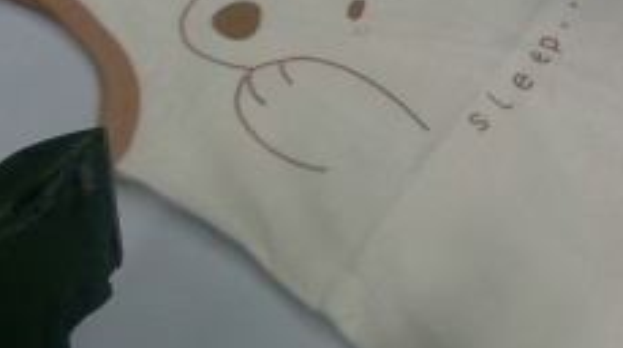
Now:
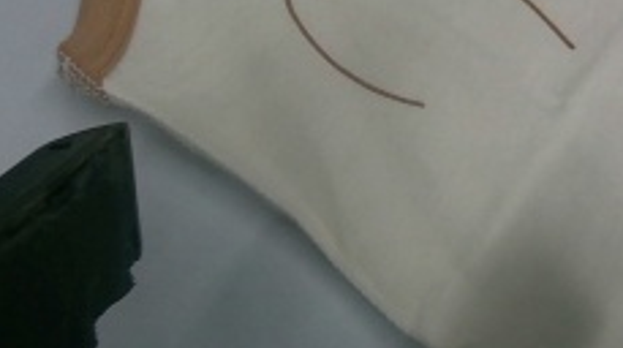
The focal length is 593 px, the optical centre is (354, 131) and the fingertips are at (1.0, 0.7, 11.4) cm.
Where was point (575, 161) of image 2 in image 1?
[424, 202]
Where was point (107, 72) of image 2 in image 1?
[118, 158]
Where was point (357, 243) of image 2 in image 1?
[283, 257]
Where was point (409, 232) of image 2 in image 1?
[316, 249]
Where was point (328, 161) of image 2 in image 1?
[264, 208]
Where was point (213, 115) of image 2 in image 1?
[189, 182]
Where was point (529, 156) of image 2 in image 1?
[395, 199]
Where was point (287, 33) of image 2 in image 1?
[236, 129]
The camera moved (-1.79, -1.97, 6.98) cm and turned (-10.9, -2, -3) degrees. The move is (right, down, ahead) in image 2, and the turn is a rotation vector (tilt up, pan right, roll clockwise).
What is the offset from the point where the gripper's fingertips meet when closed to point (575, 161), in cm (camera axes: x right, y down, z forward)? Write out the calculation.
Match in image 1: (424, 202)
Lens distortion: small
With the camera's turn undone = (424, 202) rotated by (10.9, 2, 3) degrees = (444, 93)
Shift in x = 444 − 575 = -131 px
Pixels from centre = 444 − 354 = 90 px
Depth = (focal length × move right − pixels from centre × move ahead) ÷ shift = (593 × (-1.79) − 90 × 6.98) ÷ (-131) = (-1061.47 − 628.2) ÷ (-131) = -1689.67 ÷ (-131) = 12.9 cm
Right of the camera = (x − centre x) × depth ÷ focal length = (575 − 354) × 12.9 ÷ 593 = 4.8 cm
Down from the camera = (y − centre y) × depth ÷ focal length = (161 − 131) × 12.9 ÷ 593 = 0.7 cm
Offset = (right, down, depth) − fingertips = (4.8, 0.7, 12.9) − (1.0, 0.7, 11.4) = (3.8, 0.0, 1.5) cm
Between the fingers? maybe
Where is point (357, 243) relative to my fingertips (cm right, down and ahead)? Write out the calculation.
Match in image 1: (283, 257)
Lens distortion: small
With the camera's turn undone = (283, 257) rotated by (10.9, 2, 3) degrees = (302, 139)
Shift in y = 139 − 243 = -104 px
Pixels from centre = 139 − 131 = 8 px
Depth = (focal length × move down − pixels from centre × move ahead) ÷ shift = (593 × (-1.97) − 8 × 6.98) ÷ (-104) = (-1168.21 − 55.84) ÷ (-104) = -1224.05 ÷ (-104) = 11.8 cm
Right of the camera = (x − centre x) × depth ÷ focal length = (357 − 354) × 11.8 ÷ 593 = 0.1 cm
Down from the camera = (y − centre y) × depth ÷ focal length = (243 − 131) × 11.8 ÷ 593 = 2.2 cm
Offset = (right, down, depth) − fingertips = (0.1, 2.2, 11.8) − (1.0, 0.7, 11.4) = (-0.9, 1.5, 0.4) cm
Between the fingers? maybe
